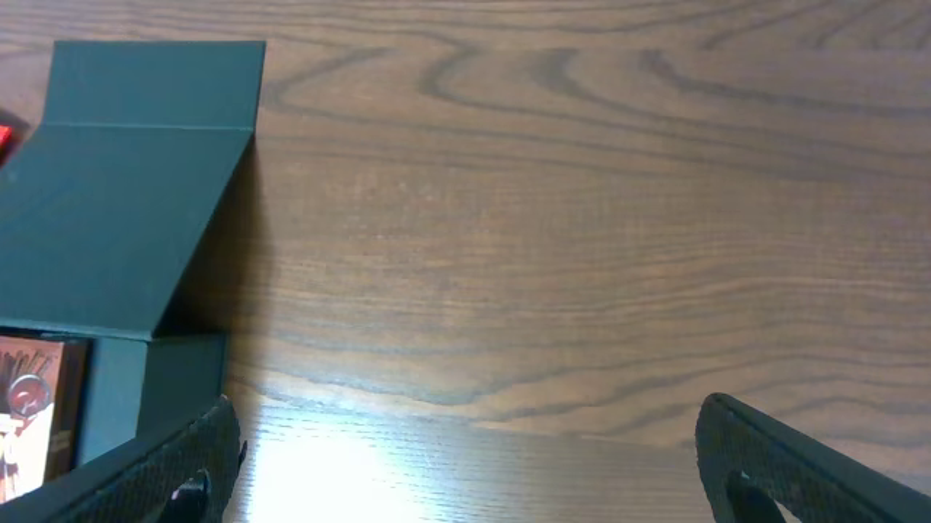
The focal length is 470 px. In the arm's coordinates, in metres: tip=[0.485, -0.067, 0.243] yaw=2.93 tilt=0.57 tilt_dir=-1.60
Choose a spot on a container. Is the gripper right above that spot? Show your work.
Container: pixel (131, 189)
Spot straight below the gripper: (503, 352)
Gap right in the image ≈ -0.282 m
Gap up in the image ≈ 0.122 m
Image right, in the arm's axes = (cos(yaw), sin(yaw)) = (cos(2.93), sin(2.93)) = (-0.978, 0.210)
Image up, in the arm's axes = (-sin(yaw), cos(yaw)) = (-0.210, -0.978)
Move = gap right × image right + gap up × image up = -0.282 × (-0.978, 0.210) + 0.122 × (-0.210, -0.978) = (0.250, -0.179) m
Goal = tip + move = (0.485, -0.067) + (0.250, -0.179) = (0.735, -0.246) m
Distance to move = √(0.250² + (-0.179)²) = 0.307 m
Lined up (within 0.02 m)? 0.307 ≥ 0.02, so no
